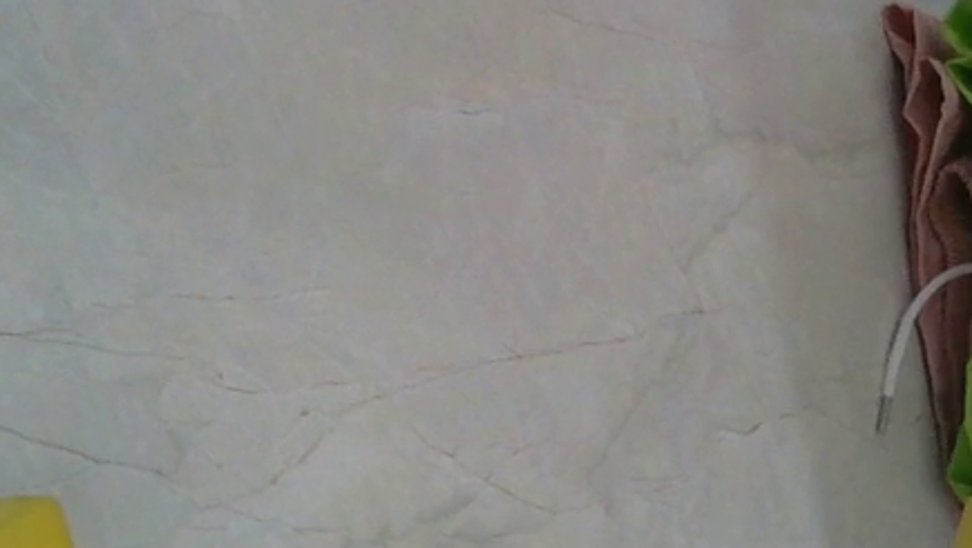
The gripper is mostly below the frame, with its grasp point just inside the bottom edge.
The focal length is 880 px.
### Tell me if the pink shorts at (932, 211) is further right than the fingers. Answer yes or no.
Yes

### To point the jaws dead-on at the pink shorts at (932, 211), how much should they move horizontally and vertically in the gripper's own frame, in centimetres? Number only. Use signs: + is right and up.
(22.1, -12.5)

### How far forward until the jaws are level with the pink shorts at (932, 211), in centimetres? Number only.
33.9

